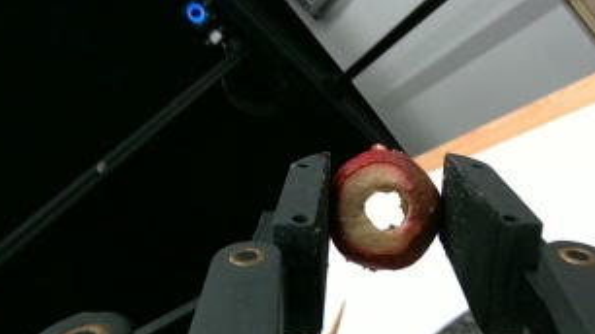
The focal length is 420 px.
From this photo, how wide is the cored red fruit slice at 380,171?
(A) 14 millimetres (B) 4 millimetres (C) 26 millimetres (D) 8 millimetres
C
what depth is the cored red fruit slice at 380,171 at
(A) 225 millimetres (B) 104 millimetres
B
